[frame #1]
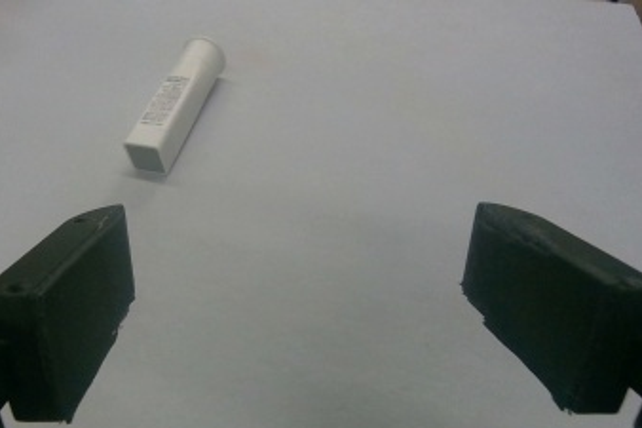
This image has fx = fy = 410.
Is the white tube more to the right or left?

Left.

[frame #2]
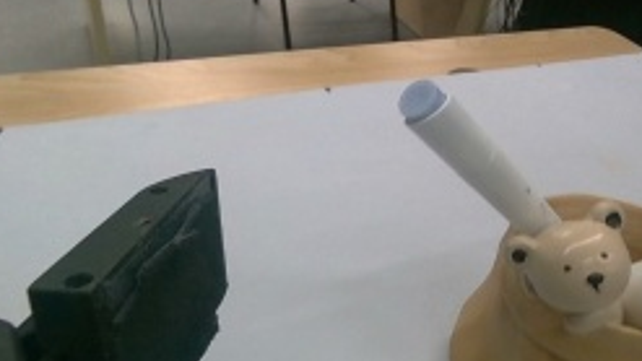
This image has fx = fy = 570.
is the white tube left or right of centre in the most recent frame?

Right.

